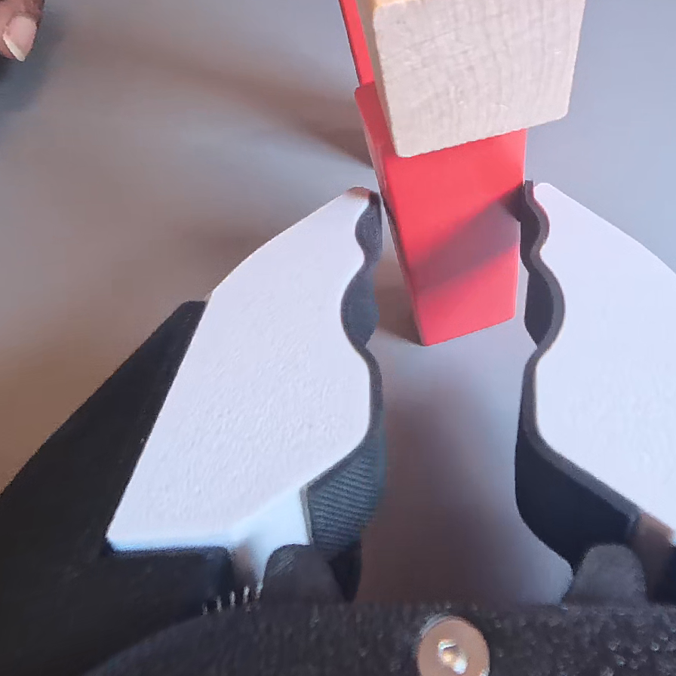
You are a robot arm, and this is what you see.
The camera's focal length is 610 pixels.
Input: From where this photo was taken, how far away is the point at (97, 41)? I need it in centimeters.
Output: 26.8 cm
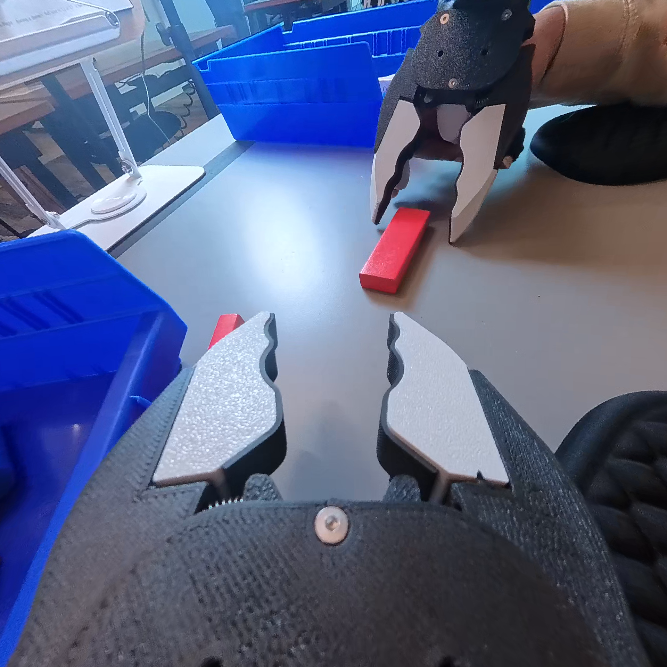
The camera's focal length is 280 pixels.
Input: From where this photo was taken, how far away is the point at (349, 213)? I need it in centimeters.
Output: 29.1 cm
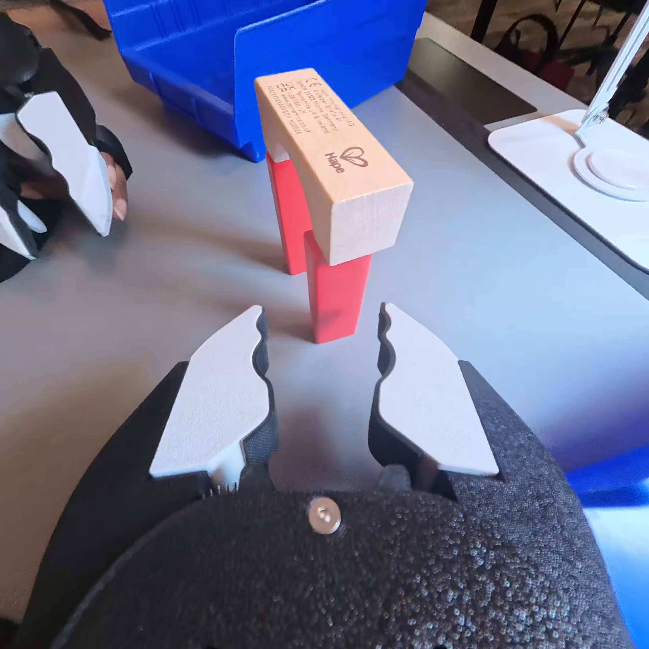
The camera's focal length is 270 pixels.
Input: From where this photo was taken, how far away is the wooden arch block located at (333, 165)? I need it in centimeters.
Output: 9.2 cm
